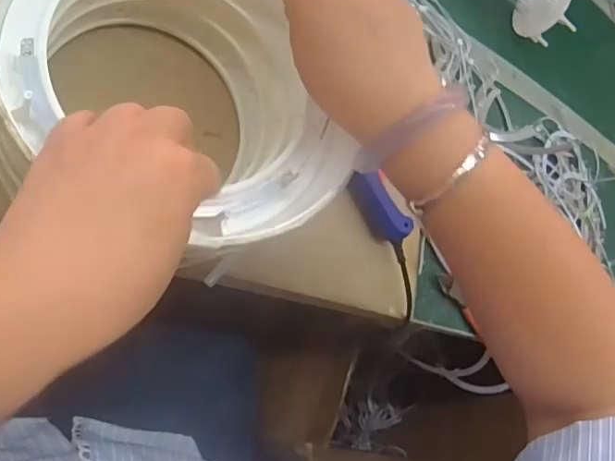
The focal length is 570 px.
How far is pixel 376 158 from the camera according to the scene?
11.15 inches

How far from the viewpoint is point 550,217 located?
264 millimetres

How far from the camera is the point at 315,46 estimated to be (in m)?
0.282

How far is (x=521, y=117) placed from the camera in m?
0.658

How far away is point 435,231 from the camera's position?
0.282 meters

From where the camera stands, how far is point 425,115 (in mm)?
266

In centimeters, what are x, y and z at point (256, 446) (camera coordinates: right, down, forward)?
(-5.1, 22.6, 56.6)

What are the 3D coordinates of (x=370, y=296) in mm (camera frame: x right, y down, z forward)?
(52, 53, 465)

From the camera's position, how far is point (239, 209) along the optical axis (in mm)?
310

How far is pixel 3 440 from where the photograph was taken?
35.7 cm

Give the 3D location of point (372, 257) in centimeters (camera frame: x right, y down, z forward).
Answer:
(5.4, 2.2, 47.5)

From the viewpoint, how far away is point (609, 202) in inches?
27.77
